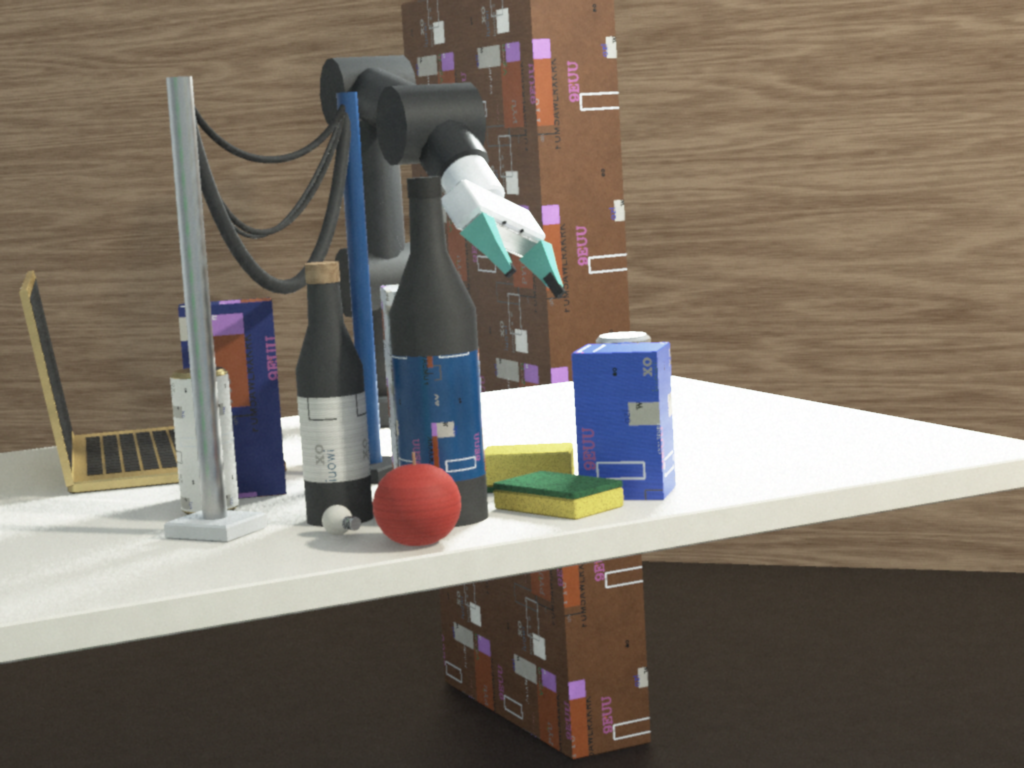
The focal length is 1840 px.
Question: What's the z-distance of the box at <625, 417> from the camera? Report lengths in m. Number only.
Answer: 1.65

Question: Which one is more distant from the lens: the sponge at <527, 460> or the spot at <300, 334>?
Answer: spot at <300, 334>

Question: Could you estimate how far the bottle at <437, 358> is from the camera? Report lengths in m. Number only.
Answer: 1.57

